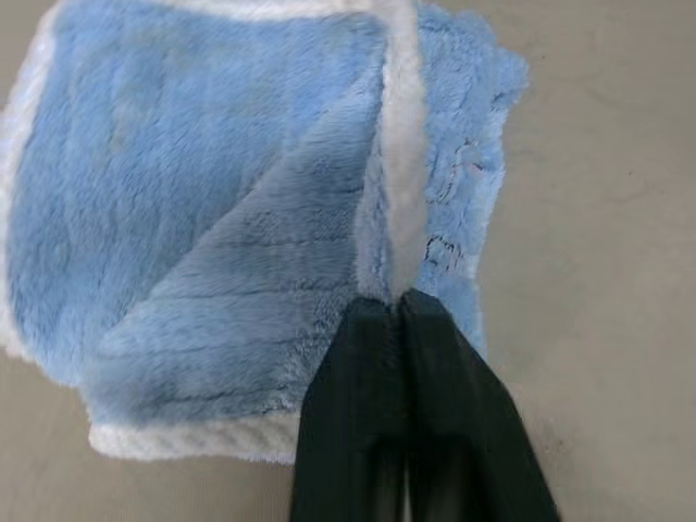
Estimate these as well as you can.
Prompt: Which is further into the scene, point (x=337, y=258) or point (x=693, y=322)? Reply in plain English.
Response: Between point (x=693, y=322) and point (x=337, y=258), the one that lies farther from the camera is point (x=693, y=322).

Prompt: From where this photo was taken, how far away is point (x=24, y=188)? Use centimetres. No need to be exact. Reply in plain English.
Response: The depth of point (x=24, y=188) is 12 cm.

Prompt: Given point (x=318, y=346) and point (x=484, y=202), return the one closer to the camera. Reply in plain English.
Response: Comparing point (x=318, y=346) with point (x=484, y=202), the nearer to the camera is point (x=318, y=346).

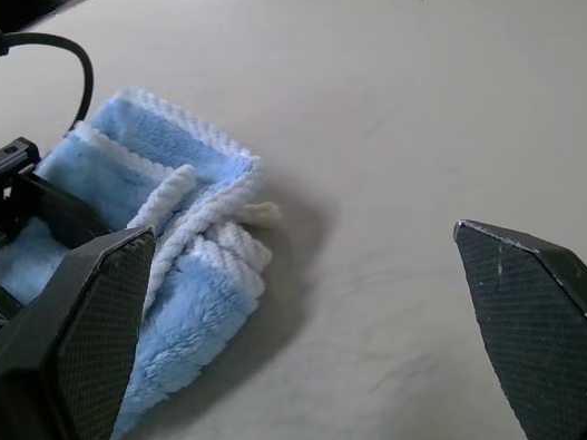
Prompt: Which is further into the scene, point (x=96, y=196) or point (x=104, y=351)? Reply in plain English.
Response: Between point (x=104, y=351) and point (x=96, y=196), the one that lies farther from the camera is point (x=96, y=196).

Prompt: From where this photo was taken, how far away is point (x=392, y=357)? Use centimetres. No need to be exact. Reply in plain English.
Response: The depth of point (x=392, y=357) is 15 cm.

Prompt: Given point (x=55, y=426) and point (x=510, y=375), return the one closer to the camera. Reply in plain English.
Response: Comparing point (x=55, y=426) with point (x=510, y=375), the nearer to the camera is point (x=55, y=426).

